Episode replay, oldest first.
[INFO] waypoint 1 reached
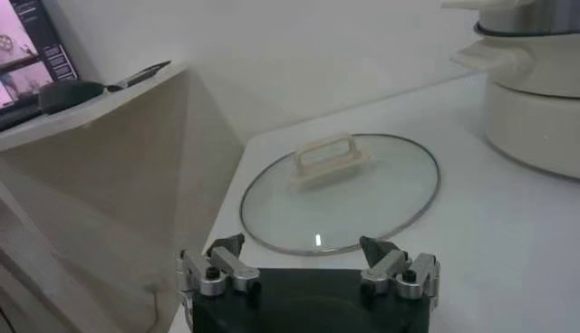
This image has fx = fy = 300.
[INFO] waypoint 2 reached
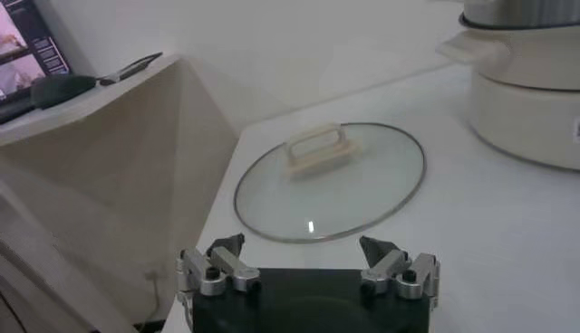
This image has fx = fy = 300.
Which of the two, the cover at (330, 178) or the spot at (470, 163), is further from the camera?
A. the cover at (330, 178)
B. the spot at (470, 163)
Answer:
A. the cover at (330, 178)
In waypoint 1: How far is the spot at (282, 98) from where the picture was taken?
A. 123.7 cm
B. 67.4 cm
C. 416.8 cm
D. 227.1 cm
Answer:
B. 67.4 cm
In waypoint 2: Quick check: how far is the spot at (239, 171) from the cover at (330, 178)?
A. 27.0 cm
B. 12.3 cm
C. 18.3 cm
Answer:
C. 18.3 cm
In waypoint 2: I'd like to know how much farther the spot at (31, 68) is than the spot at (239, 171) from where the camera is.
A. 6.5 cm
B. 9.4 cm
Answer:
B. 9.4 cm
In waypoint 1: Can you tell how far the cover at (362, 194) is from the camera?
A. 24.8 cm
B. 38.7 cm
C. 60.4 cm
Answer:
B. 38.7 cm
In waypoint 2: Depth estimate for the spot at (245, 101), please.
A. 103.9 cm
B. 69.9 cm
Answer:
B. 69.9 cm
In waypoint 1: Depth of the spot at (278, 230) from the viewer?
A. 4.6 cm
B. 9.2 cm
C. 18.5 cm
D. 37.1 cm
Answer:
D. 37.1 cm
